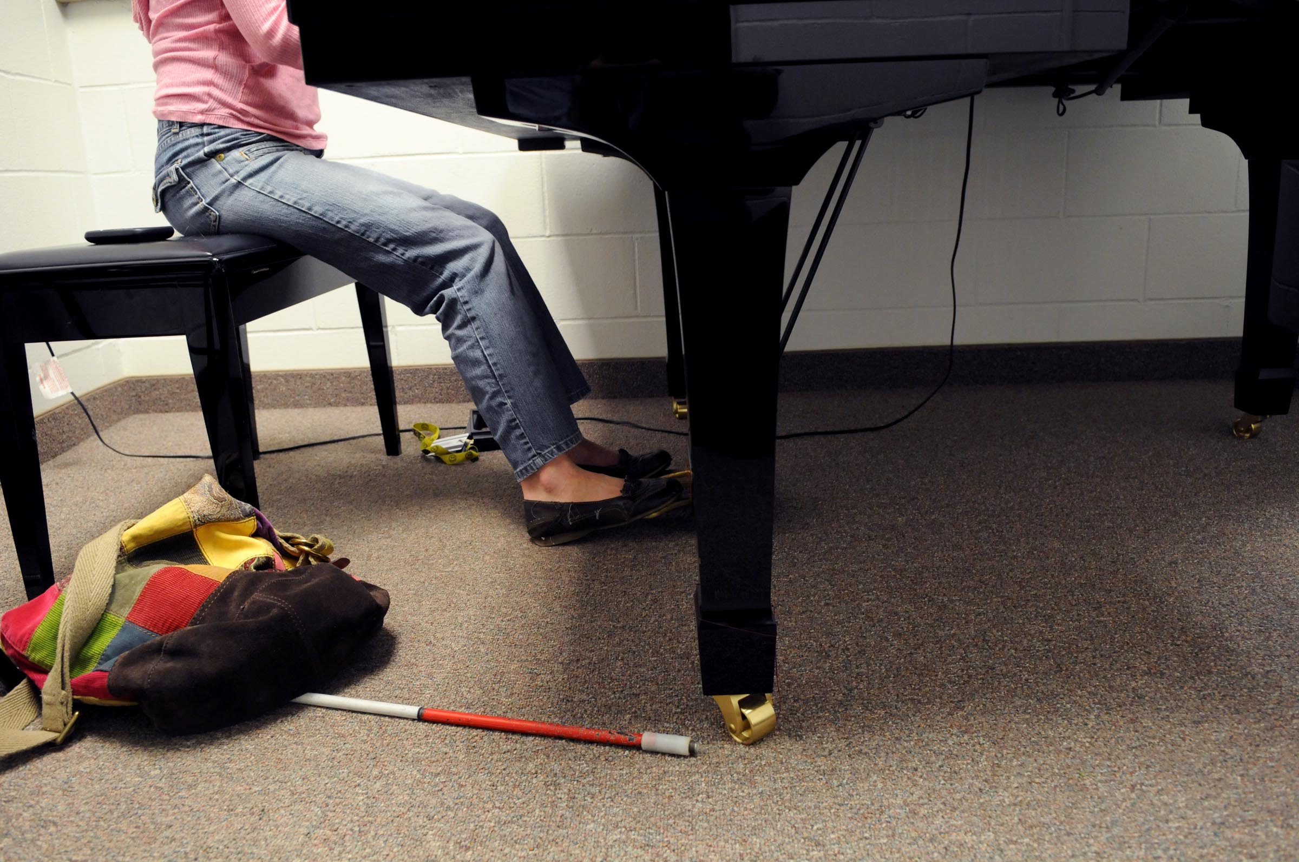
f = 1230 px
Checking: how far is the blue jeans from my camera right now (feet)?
6.4
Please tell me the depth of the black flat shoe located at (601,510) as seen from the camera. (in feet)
6.5
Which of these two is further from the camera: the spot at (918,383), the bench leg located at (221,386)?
spot at (918,383)
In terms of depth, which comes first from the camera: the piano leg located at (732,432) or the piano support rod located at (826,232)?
piano leg
